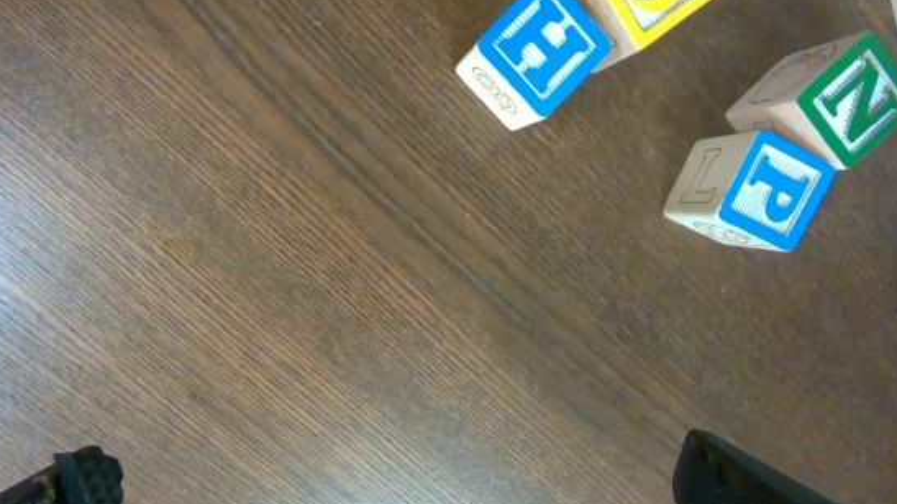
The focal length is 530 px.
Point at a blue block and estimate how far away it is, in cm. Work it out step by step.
Location: (783, 181)
Edge pixels: (755, 235), (800, 147)
Size in the image = √((800 - 755)² + (235 - 147)²) = 99 px
Real size ≈ 3.0 cm
Depth = focal length × real size / size in the image = 530 × 3.0 / 99 = 16.1 cm
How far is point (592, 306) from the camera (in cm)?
20.1
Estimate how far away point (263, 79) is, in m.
0.180
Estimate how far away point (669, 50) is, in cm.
18.8
